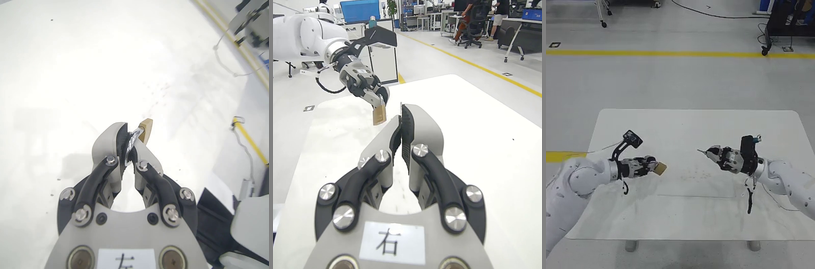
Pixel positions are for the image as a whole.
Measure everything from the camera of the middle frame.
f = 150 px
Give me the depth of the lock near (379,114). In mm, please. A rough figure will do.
318 millimetres

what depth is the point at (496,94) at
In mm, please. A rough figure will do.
1939 millimetres

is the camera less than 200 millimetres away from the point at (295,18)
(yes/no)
No

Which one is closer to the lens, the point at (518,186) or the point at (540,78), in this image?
The point at (518,186)

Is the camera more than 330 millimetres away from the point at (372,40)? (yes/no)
No

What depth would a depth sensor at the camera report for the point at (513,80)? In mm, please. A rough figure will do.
2182 millimetres

